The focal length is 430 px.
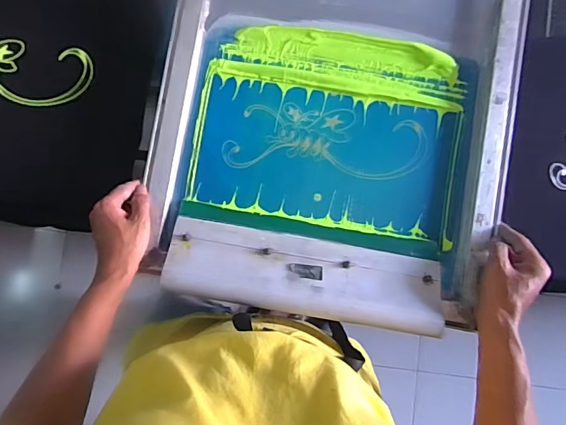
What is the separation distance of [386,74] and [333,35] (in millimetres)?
91

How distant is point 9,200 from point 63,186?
0.08m

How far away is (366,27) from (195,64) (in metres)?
0.26

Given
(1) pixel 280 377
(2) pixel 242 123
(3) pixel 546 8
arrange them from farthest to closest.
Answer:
(3) pixel 546 8 > (2) pixel 242 123 > (1) pixel 280 377

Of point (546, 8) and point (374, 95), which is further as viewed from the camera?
point (546, 8)

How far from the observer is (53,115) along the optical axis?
0.61 meters

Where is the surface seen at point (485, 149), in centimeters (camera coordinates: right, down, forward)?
(26.5, -8.3, 58.6)

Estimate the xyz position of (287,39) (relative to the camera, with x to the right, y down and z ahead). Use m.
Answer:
(0.004, -0.238, 0.602)

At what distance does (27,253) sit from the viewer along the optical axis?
4.610 ft

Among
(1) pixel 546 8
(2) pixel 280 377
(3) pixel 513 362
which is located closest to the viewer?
(2) pixel 280 377

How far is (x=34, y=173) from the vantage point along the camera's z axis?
2.039ft

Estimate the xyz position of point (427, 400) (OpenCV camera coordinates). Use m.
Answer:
(0.433, 0.570, 1.307)

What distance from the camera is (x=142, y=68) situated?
650mm

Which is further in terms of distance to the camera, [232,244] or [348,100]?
[348,100]

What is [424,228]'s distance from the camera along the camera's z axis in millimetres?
593

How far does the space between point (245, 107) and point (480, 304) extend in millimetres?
393

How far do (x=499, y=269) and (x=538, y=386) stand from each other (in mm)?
1239

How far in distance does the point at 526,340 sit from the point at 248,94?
1388mm

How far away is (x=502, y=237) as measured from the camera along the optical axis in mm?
569

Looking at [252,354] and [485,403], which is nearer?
[252,354]

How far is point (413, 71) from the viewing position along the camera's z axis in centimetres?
61.2

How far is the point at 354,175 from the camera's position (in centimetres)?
59.6

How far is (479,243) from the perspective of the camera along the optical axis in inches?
22.53
